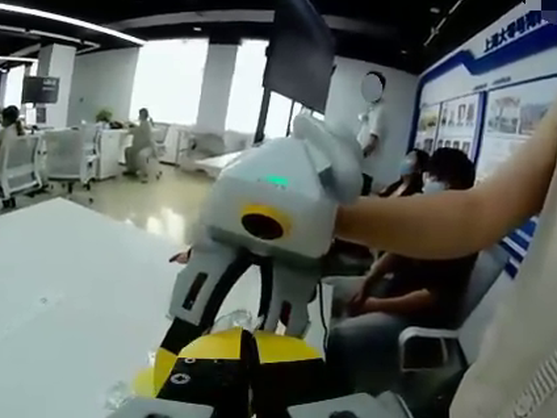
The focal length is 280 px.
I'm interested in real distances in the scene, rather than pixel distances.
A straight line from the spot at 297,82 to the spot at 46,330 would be 94.3 centimeters long.
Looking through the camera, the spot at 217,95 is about 466.7 centimeters away.
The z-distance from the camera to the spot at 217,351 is 8.9 centimeters.
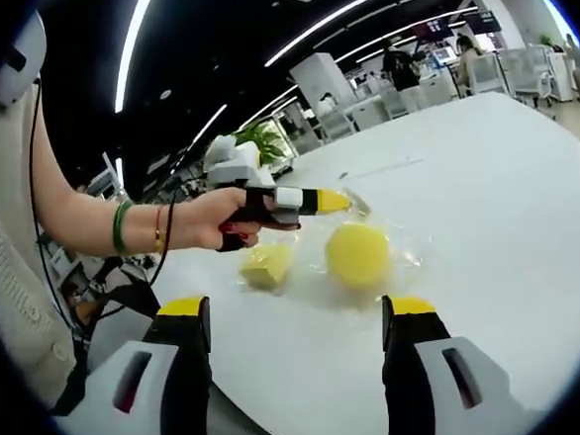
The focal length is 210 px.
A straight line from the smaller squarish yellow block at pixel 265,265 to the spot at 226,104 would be 535.0 centimeters long.
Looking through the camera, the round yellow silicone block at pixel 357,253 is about 24.6 centimeters away.
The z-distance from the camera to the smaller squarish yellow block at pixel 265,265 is 34.8 centimeters.
